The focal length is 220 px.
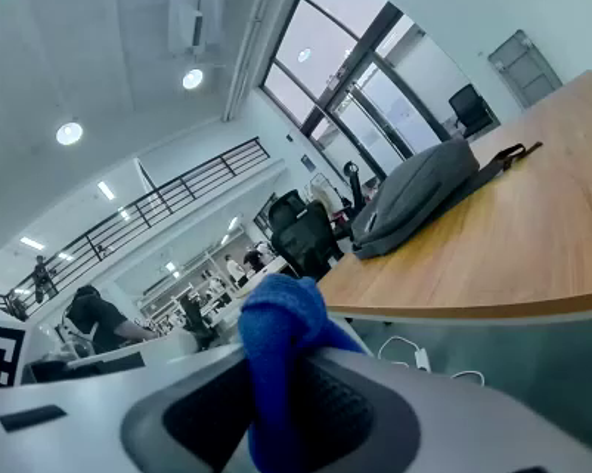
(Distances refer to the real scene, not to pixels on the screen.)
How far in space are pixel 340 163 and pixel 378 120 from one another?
5.106ft

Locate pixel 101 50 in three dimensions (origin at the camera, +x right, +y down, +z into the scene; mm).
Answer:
(-3480, -3480, 2450)

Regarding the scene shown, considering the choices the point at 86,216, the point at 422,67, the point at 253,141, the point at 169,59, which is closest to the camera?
the point at 422,67

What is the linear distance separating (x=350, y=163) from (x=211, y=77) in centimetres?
504.5

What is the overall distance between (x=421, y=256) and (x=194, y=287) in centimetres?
568.5

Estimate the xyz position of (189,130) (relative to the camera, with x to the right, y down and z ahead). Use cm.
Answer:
(-302.7, -309.4, 567.0)

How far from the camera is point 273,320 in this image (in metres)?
0.09

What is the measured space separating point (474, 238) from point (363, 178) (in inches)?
208.56

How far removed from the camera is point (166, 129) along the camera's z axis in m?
5.17

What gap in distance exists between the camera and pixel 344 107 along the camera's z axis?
451.3cm

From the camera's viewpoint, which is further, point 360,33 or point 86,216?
point 86,216

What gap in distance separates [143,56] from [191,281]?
17.754ft

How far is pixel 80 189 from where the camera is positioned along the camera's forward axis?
4048mm

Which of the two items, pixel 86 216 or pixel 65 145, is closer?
pixel 65 145

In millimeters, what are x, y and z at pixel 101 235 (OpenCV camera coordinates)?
(-4665, -3, 4219)

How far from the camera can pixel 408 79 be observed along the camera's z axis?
3333 millimetres

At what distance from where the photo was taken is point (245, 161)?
6068mm

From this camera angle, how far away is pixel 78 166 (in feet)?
12.57

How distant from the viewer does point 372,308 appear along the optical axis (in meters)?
0.44

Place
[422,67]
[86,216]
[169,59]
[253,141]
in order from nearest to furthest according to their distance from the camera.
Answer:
[422,67] → [169,59] → [86,216] → [253,141]

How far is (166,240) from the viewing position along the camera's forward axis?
15.044 ft

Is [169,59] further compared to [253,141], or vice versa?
[253,141]

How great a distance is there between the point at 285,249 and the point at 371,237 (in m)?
0.79
